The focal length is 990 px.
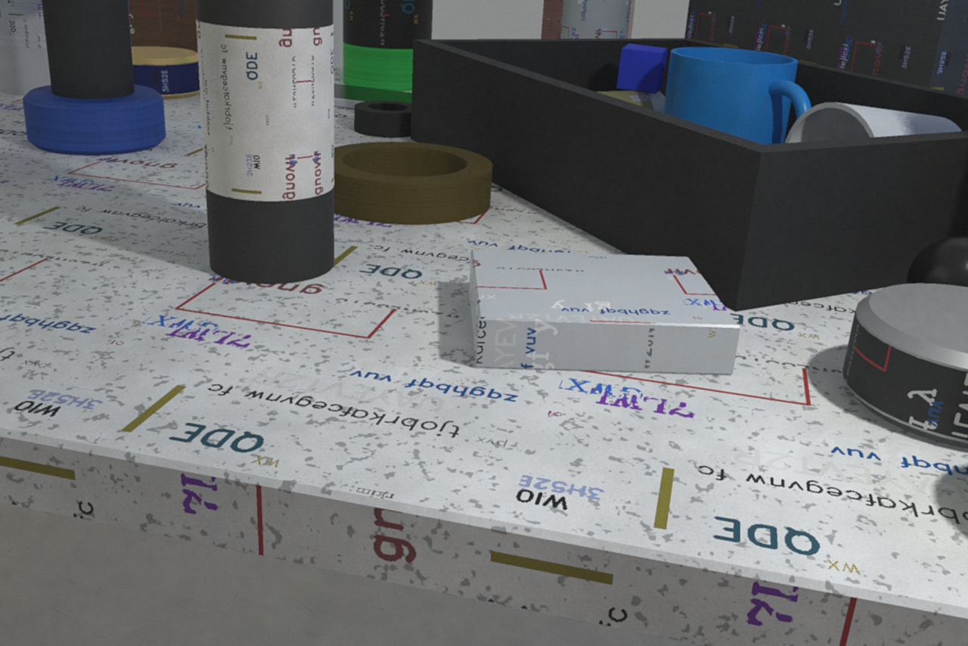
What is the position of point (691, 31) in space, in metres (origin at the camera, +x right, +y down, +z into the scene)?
(0.190, -0.267, 0.908)

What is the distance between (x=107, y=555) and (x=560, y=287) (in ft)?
4.026

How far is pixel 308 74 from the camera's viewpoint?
0.434 m

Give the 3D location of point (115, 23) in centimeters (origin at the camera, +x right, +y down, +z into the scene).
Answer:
(-24.6, -20.0, 66.1)

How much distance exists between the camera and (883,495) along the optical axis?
1.041ft

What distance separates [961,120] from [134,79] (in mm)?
644

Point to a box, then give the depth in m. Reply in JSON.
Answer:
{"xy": [597, 314], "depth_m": 0.391}

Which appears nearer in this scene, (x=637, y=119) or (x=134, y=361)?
(x=134, y=361)

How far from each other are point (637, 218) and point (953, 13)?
315mm

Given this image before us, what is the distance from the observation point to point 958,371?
338 millimetres

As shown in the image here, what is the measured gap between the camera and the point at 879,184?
18.70 inches

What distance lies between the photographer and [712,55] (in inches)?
28.95

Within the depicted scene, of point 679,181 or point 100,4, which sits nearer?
point 679,181

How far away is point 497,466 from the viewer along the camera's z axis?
321mm

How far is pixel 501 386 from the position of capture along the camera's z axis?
0.375 m

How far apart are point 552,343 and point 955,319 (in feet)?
0.492

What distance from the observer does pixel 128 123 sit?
0.669 metres

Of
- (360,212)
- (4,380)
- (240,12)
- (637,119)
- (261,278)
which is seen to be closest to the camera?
(4,380)
